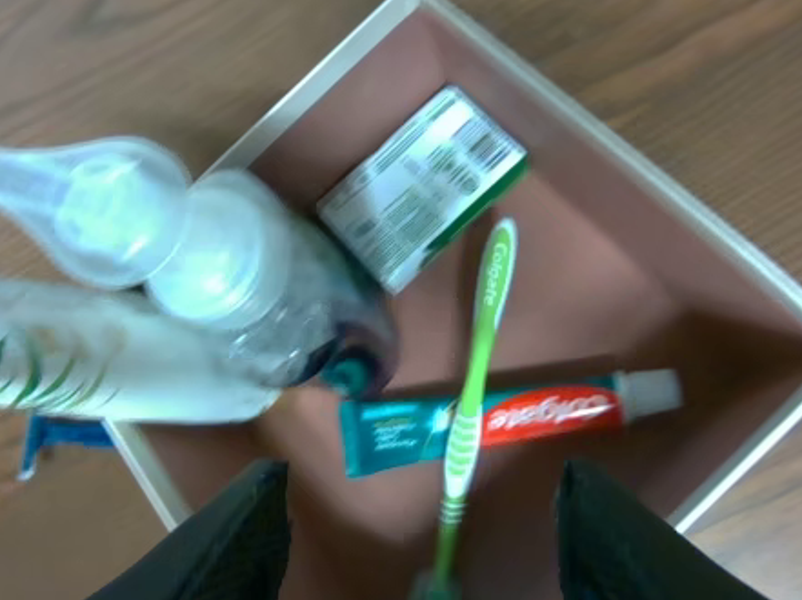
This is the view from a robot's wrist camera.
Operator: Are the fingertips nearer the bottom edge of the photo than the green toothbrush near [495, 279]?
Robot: Yes.
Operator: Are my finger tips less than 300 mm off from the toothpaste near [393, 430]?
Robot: Yes.
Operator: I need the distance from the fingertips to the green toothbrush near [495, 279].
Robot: 181 mm.
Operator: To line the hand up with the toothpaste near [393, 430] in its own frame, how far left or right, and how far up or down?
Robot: 6 mm to the left, 100 mm down.
